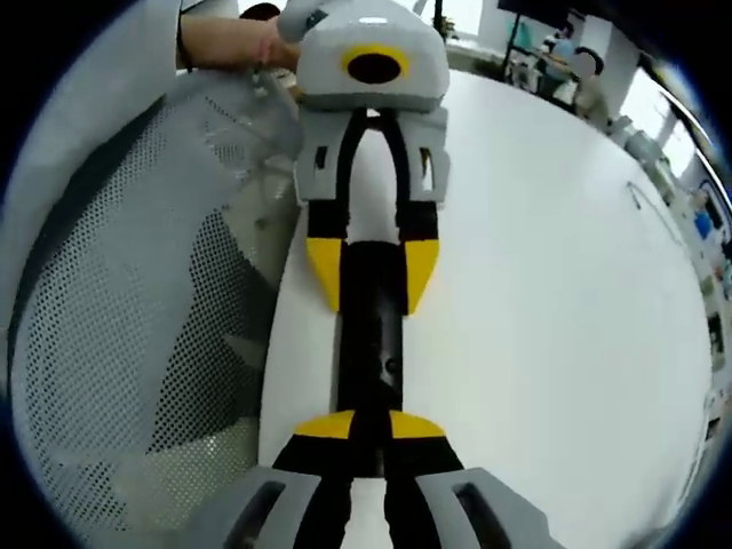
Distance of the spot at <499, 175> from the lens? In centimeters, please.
22.0 cm

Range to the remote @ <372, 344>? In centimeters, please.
13.6 cm

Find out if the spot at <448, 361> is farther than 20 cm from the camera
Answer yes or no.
no

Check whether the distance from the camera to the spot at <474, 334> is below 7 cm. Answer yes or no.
no

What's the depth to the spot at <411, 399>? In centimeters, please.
13.9 cm

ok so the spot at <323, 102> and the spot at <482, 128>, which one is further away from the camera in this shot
the spot at <482, 128>

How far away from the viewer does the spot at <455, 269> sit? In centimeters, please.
17.4 cm

